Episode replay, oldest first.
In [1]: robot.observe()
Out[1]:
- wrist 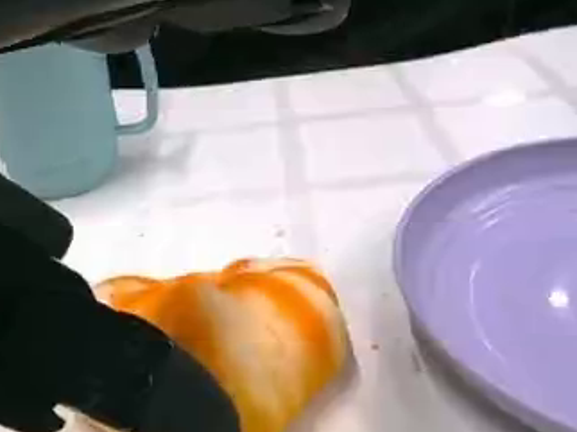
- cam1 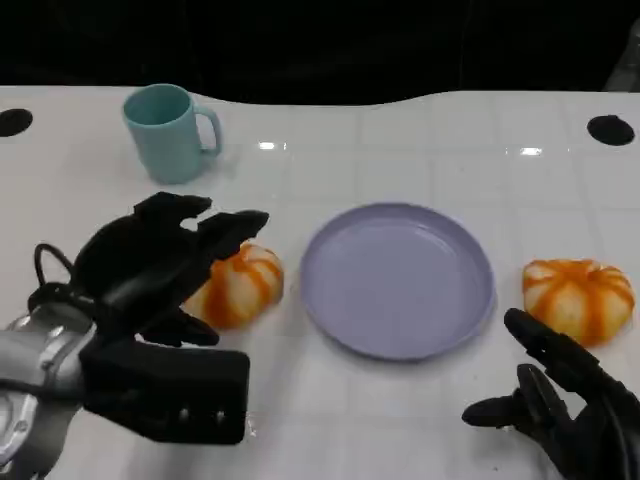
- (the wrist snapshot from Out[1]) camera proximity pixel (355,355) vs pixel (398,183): Pixel (355,355)
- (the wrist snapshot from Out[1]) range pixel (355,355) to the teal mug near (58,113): 20.8 cm
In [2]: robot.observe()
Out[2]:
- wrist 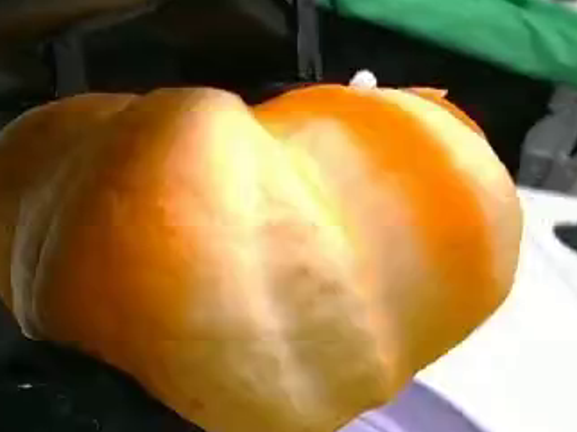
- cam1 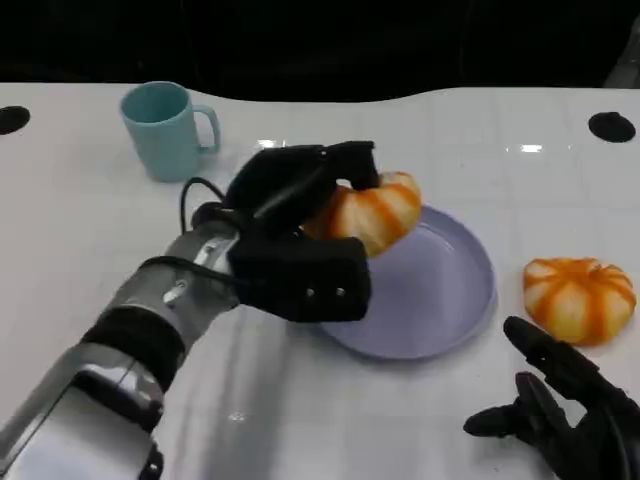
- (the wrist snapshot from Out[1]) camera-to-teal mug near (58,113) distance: 37.3 cm
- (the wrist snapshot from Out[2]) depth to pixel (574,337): 39.3 cm
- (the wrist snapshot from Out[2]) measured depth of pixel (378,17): 67.6 cm
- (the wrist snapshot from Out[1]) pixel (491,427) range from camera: 24.6 cm
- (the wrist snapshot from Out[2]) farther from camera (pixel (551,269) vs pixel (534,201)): Pixel (534,201)
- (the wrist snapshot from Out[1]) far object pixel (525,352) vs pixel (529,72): Pixel (529,72)
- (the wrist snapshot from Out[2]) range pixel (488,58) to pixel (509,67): 2.5 cm
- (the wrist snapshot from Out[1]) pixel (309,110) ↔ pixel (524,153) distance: 17.0 cm
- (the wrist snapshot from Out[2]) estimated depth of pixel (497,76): 72.6 cm
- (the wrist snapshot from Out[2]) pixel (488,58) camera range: 70.6 cm
